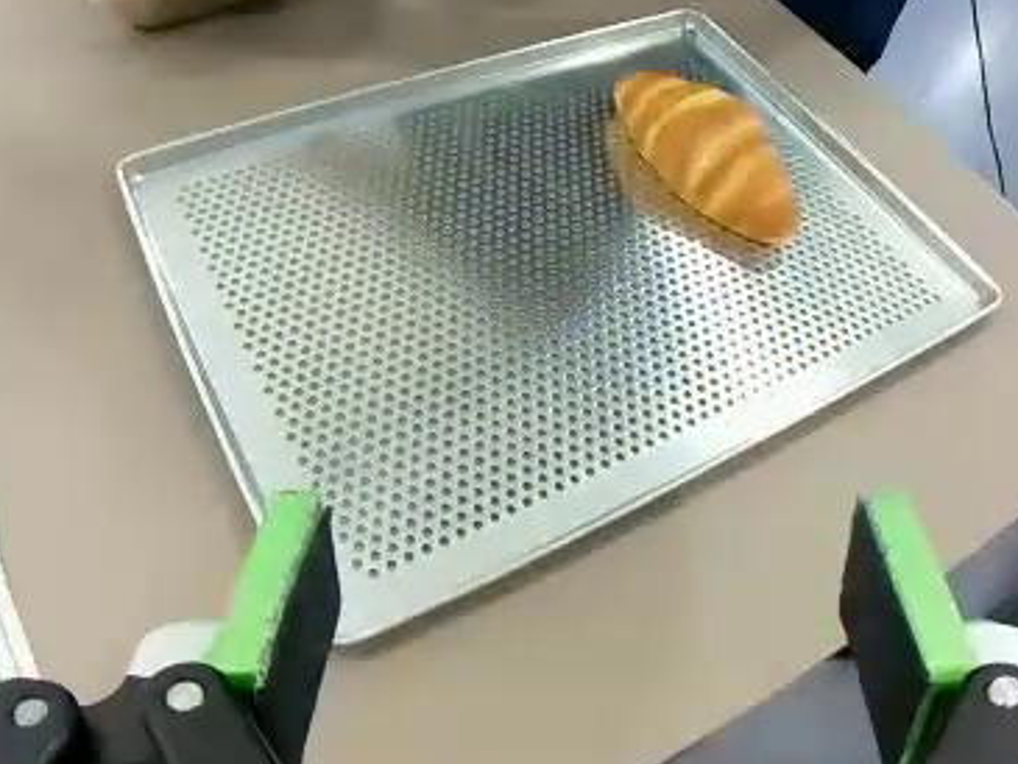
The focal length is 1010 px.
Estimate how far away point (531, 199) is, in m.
0.562
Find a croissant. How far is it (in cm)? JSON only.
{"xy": [709, 149], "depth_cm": 55.0}
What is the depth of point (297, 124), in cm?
57.4
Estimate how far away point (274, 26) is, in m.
0.642
